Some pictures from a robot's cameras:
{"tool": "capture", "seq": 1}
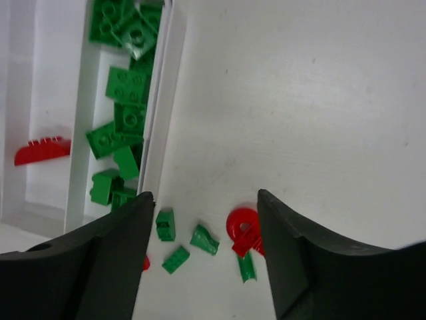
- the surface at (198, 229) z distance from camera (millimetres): 294
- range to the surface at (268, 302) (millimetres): 306
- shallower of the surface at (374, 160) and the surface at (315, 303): surface at (315, 303)
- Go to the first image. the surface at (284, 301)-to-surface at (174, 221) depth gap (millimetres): 211
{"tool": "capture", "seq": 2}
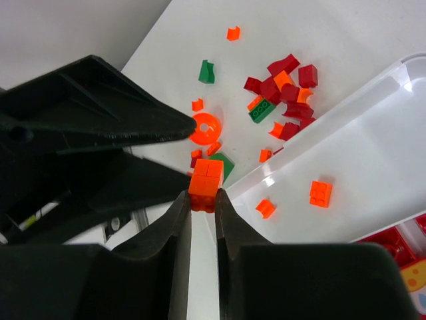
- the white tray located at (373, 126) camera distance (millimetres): 243
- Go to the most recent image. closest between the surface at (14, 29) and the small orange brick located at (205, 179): small orange brick located at (205, 179)
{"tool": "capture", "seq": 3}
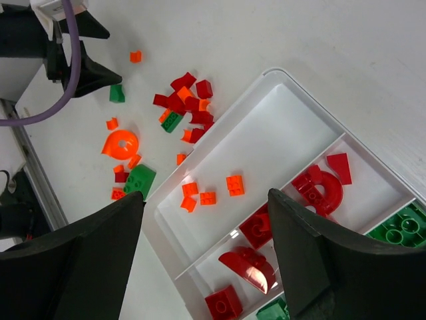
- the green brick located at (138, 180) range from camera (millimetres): 383
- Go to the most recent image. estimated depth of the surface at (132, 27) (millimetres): 436
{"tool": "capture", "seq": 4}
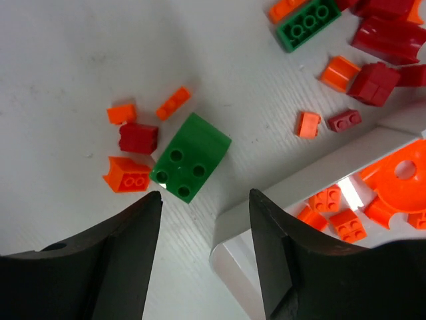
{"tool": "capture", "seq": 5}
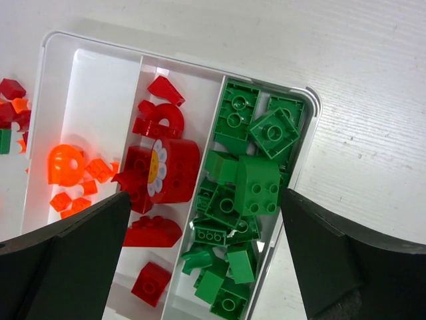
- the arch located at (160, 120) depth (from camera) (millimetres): 269
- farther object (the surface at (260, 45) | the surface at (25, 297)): surface at (260, 45)
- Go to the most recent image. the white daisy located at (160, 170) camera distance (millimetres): 239
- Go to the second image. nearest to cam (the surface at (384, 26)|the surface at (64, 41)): surface at (384, 26)
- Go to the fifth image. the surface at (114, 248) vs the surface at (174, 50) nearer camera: surface at (114, 248)
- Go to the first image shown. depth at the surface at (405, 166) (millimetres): 265
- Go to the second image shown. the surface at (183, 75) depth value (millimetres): 450
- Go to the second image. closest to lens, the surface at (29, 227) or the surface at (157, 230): surface at (157, 230)
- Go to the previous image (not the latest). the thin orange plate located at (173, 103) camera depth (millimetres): 160
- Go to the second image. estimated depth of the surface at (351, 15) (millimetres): 275
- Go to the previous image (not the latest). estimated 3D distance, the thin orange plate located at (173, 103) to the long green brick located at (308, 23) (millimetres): 90
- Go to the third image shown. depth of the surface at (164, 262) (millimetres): 336
